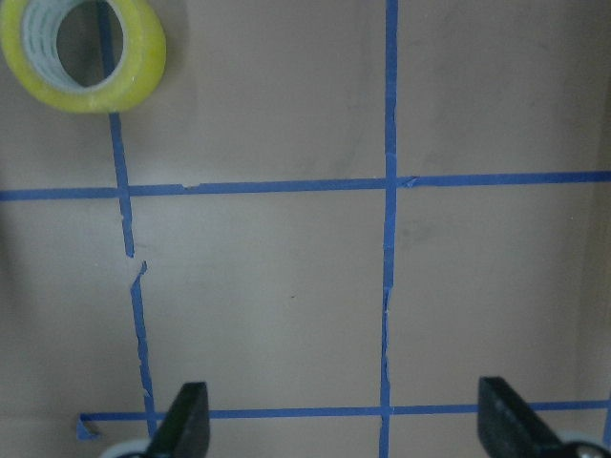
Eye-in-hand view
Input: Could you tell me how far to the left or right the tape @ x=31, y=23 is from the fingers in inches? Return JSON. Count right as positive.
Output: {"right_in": -9.1}
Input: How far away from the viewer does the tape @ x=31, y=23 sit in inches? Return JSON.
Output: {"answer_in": 13.6}
